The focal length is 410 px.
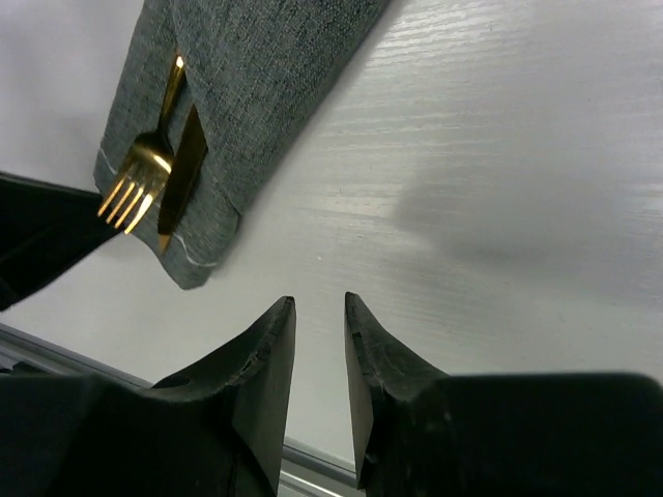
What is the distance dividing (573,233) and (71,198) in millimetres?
242

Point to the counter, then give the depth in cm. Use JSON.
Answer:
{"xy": [497, 155], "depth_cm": 14.7}

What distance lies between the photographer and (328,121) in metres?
0.174

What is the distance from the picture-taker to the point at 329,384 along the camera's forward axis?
0.242 m

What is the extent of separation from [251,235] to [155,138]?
0.068 m

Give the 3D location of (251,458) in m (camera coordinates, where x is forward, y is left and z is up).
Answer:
(0.078, 0.016, -0.040)

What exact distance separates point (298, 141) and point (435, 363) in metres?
0.124

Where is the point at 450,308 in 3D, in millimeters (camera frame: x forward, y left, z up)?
(182, -52, -25)

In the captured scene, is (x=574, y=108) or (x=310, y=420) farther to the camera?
(x=310, y=420)

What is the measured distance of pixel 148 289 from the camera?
29.6cm

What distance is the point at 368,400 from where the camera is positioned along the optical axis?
0.225 ft

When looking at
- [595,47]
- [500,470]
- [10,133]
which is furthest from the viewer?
[10,133]

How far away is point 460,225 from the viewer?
0.540 feet

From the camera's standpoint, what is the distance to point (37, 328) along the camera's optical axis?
0.431 m

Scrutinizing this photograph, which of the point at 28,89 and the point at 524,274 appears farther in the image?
the point at 28,89

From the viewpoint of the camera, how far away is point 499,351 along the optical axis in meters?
0.179

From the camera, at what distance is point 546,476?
1.15 inches

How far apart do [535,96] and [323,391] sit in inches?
7.53
